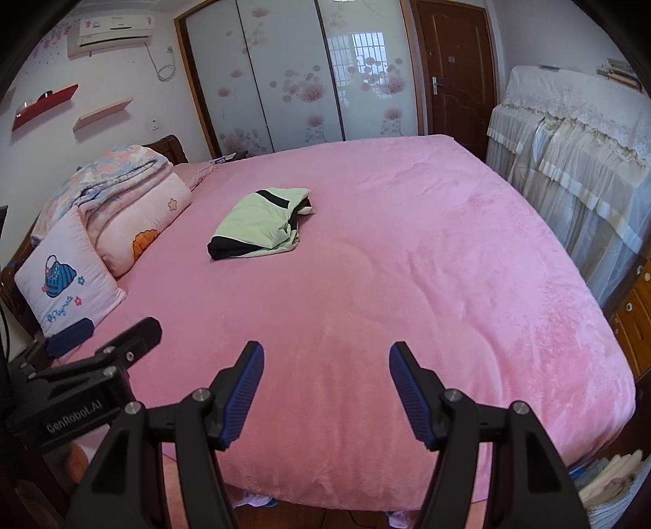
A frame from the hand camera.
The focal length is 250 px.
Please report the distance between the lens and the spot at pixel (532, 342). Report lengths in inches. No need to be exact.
approx. 12 in
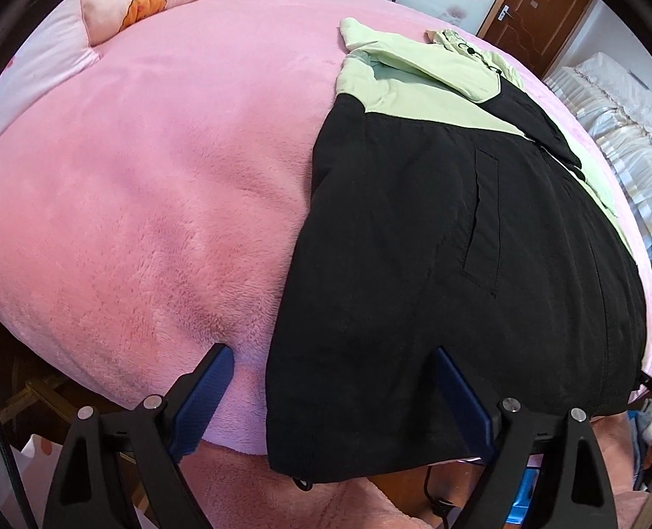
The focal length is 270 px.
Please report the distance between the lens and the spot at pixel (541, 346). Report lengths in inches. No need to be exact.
approx. 5 in
